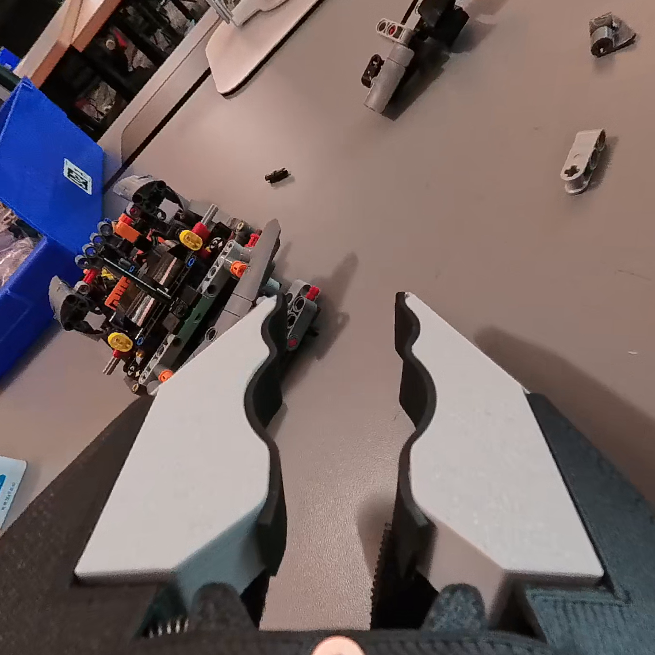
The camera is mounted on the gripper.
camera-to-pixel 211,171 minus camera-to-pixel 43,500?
By about 0.299 m.
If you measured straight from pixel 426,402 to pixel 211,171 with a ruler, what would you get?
It comes to 0.329 m.
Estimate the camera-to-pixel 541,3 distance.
Its depth is about 0.218 m.
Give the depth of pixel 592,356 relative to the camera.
It's roughly 0.135 m from the lens.
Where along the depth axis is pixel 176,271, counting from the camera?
Close to 0.243 m.
